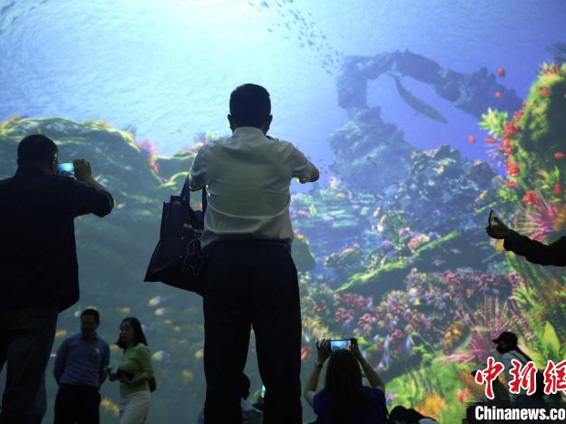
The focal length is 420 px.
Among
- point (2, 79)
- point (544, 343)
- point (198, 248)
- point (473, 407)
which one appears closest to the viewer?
point (198, 248)

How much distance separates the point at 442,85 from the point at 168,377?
33140 millimetres

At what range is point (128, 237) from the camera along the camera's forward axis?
16.4 meters

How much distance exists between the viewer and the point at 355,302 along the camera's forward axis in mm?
17518

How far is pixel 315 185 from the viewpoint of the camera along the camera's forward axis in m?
42.5

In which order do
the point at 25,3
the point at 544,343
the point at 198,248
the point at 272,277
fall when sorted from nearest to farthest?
the point at 272,277, the point at 198,248, the point at 544,343, the point at 25,3

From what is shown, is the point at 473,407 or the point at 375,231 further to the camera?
the point at 375,231

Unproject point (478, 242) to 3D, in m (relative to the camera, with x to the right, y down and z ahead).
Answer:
(8.65, 1.35, 18.88)

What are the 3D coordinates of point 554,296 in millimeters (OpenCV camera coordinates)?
(6383, 1982, 10094)

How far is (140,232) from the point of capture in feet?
54.6

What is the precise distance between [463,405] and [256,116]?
11622 millimetres

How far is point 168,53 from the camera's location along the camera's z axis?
1864 inches

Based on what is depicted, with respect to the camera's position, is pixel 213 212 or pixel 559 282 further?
pixel 559 282

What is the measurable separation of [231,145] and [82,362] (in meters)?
2.80

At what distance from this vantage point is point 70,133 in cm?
1796

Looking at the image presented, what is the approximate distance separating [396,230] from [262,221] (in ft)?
69.6

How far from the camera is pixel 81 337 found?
3926 millimetres

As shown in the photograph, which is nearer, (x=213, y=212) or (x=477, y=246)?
(x=213, y=212)

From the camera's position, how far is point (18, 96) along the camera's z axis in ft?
153

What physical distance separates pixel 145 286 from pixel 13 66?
129ft

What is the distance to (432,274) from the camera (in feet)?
55.9

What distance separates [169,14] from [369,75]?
848 inches

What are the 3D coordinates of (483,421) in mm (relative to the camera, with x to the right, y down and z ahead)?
(1382, 1449, 2948)
